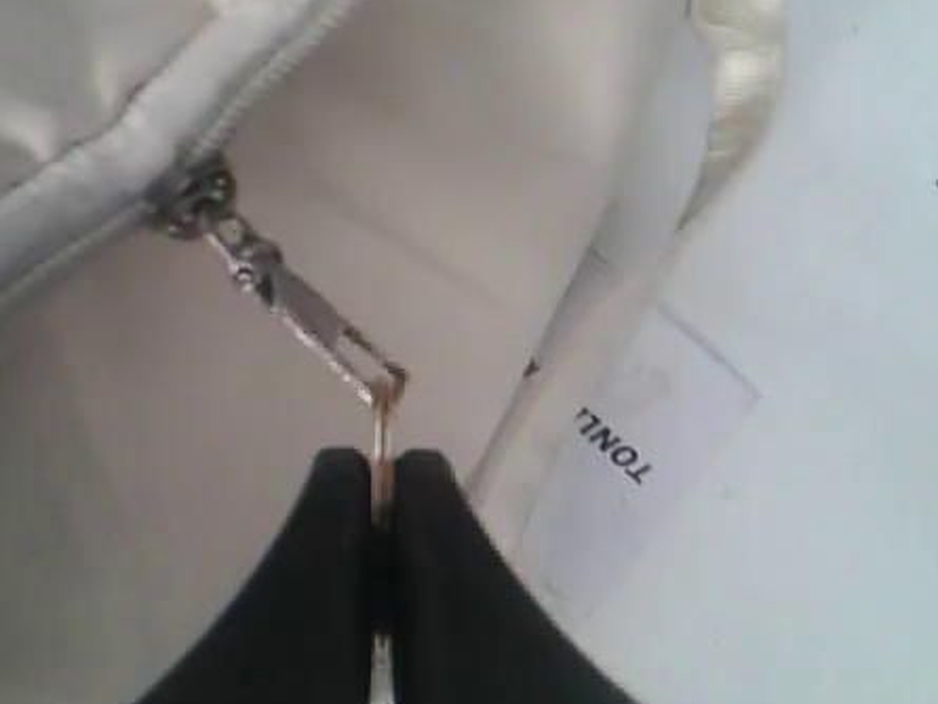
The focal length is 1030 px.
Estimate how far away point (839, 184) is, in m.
0.263
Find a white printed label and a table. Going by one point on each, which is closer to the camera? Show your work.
White printed label: pixel (635, 445), depth ≈ 23.6 cm
Table: pixel (917, 211), depth ≈ 26.3 cm
Depths: 23.6 < 26.3
Closer to the camera: white printed label
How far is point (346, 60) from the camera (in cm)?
25.1
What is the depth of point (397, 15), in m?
0.254
